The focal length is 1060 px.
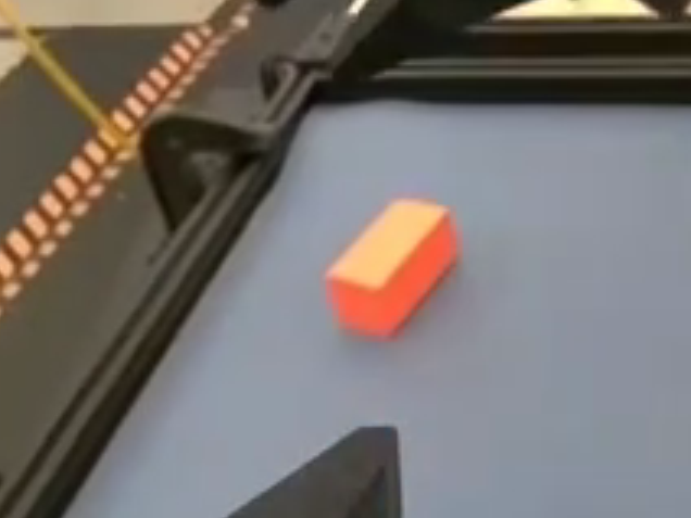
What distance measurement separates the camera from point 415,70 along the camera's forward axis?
0.637 m

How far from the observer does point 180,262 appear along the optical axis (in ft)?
1.742

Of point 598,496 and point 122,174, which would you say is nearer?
point 598,496

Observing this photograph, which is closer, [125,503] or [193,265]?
[125,503]

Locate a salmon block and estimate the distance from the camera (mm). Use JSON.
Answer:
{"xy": [392, 268], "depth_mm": 466}

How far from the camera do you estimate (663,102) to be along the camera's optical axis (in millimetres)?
575

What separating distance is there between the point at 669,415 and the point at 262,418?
0.170 meters

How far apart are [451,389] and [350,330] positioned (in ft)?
0.209

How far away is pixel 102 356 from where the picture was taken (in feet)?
1.577

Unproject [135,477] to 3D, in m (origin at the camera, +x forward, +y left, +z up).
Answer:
(0.443, 0.084, -0.090)

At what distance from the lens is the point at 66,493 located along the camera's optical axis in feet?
1.440

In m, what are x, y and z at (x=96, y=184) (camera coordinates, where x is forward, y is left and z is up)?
(2.381, 0.524, 0.158)

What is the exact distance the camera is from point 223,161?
0.594 meters

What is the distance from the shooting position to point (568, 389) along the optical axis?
0.425 metres

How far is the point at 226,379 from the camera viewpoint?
477 mm

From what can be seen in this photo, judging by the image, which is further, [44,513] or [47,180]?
[47,180]

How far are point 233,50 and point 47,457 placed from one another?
244.4 centimetres

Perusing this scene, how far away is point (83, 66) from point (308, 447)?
2637 millimetres
